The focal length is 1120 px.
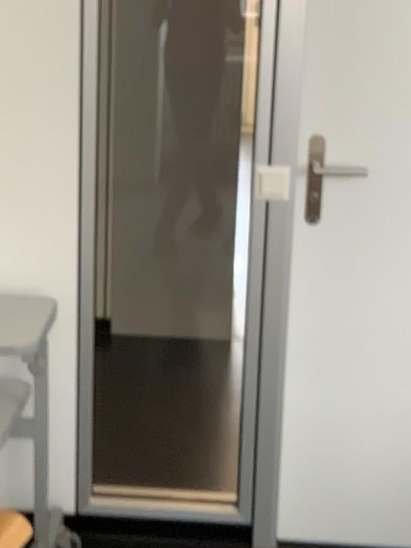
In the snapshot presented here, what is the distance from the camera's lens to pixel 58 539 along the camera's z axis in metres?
2.75

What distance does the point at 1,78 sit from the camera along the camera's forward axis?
8.87 ft

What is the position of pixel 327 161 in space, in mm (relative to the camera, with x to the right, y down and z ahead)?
(303, -281, 2803)

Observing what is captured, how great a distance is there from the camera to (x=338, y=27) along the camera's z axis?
2.71 meters

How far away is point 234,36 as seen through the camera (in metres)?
4.21

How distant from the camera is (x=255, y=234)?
2812 millimetres

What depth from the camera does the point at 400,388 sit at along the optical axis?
2.98 meters

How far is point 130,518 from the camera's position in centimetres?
311

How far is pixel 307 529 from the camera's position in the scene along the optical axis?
10.2 ft

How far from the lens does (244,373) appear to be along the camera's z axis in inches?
115
